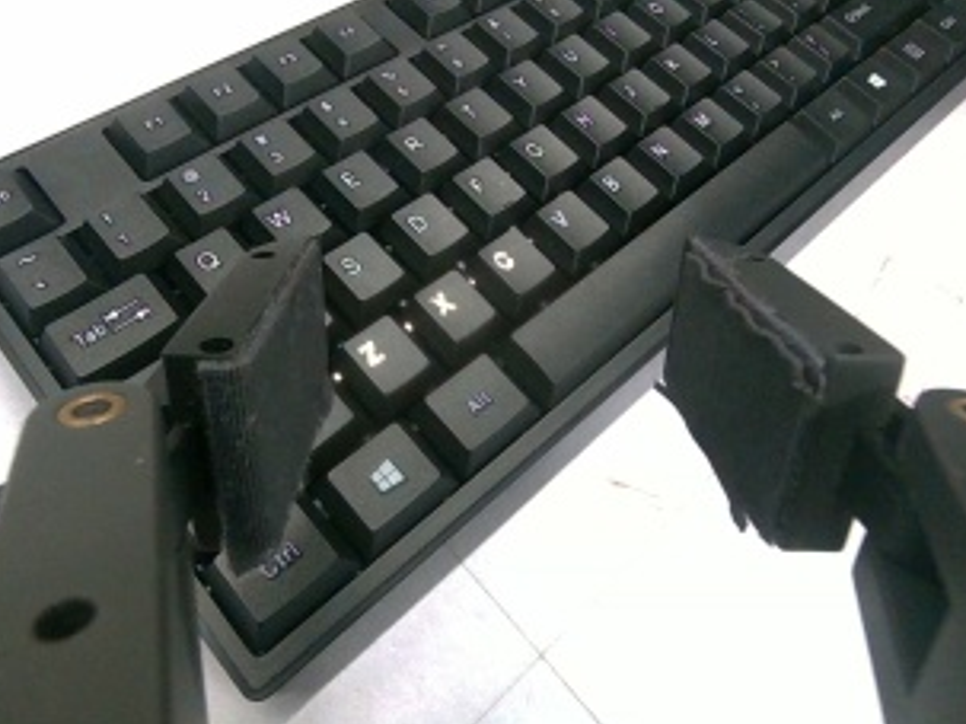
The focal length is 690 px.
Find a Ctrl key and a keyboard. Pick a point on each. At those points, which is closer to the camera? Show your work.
Ctrl key: at (266, 598), depth ≈ 11.7 cm
Keyboard: at (502, 125), depth ≈ 17.2 cm
Compare the depths: 11.7 < 17.2
Answer: Ctrl key
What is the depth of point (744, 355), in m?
0.089
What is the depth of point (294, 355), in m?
0.094
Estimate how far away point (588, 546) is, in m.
0.145
